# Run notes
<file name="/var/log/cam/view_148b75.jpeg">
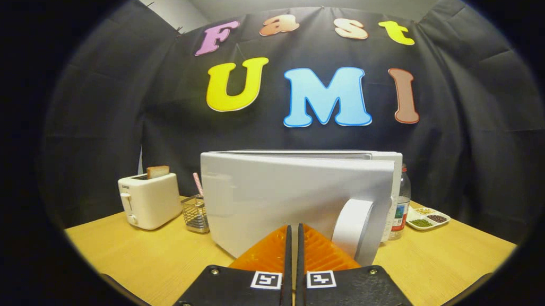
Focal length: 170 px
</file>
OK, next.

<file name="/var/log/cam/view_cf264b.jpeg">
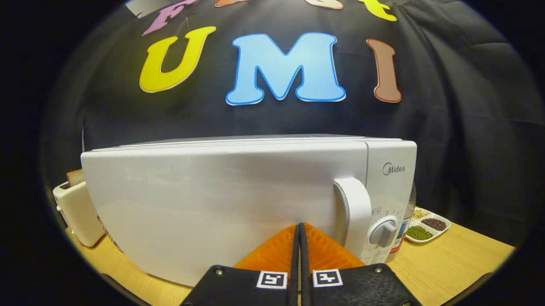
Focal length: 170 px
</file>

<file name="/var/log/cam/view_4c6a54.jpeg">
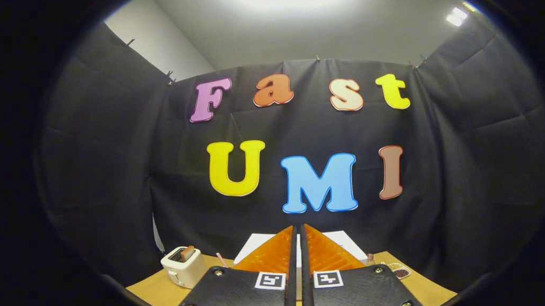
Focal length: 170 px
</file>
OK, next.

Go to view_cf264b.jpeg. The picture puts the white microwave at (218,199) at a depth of thirteen centimetres.
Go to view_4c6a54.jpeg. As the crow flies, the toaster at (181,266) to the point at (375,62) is one hundred fifty-nine centimetres.
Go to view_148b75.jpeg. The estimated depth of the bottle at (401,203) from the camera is twenty-nine centimetres.
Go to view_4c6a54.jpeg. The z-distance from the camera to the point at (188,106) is ninety-eight centimetres.
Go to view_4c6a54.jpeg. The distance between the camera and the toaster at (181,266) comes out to forty-four centimetres.
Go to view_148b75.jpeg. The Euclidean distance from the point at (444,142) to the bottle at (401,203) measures fifty-five centimetres.
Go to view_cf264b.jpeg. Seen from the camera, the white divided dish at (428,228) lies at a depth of twenty-four centimetres.
